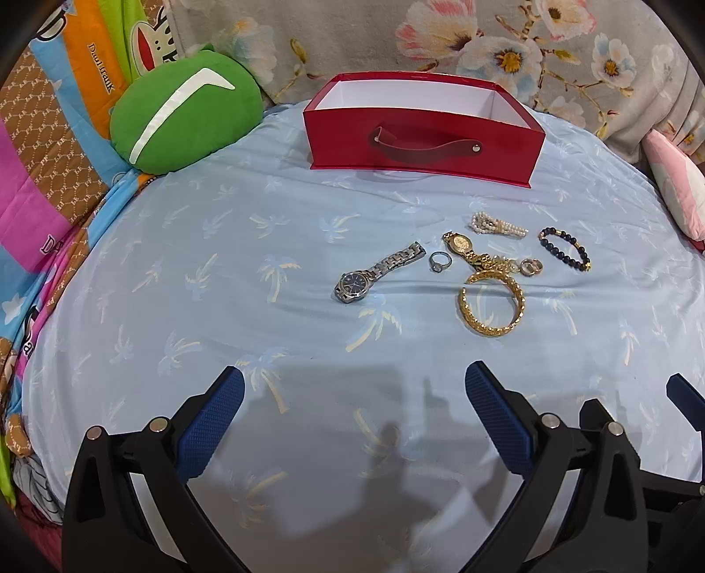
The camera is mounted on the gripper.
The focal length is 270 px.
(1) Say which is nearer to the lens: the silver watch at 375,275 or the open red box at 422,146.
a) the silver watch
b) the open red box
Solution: a) the silver watch
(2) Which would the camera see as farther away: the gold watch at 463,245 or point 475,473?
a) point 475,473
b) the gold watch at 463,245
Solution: b) the gold watch at 463,245
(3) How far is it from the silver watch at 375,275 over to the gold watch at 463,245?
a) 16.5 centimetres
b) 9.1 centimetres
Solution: b) 9.1 centimetres
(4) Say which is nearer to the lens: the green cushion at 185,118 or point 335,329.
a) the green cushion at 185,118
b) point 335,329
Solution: b) point 335,329
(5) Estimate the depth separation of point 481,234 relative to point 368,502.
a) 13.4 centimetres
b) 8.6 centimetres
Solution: a) 13.4 centimetres
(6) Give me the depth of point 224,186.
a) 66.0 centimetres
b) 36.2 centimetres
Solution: b) 36.2 centimetres
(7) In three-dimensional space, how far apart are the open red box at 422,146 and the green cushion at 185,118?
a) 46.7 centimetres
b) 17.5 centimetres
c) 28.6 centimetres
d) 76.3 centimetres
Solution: a) 46.7 centimetres
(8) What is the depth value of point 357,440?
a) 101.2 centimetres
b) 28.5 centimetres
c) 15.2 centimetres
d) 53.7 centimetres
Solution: c) 15.2 centimetres
